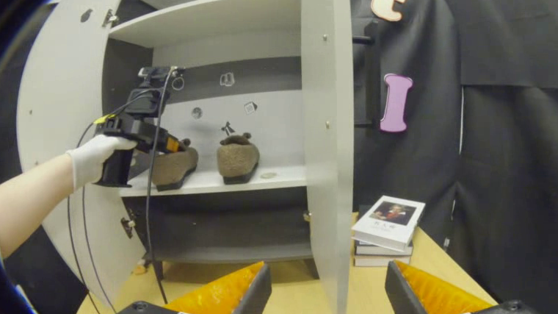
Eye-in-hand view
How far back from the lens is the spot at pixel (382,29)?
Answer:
~84.7 centimeters
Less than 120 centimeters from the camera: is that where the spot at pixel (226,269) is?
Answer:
yes
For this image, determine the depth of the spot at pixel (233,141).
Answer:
~53.1 centimeters
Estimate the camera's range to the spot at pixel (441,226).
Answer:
~98.8 centimeters
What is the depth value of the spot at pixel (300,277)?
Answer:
~55.1 centimeters
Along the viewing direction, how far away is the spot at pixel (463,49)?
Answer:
~73.9 centimeters
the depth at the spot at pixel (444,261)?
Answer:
~48.9 centimeters
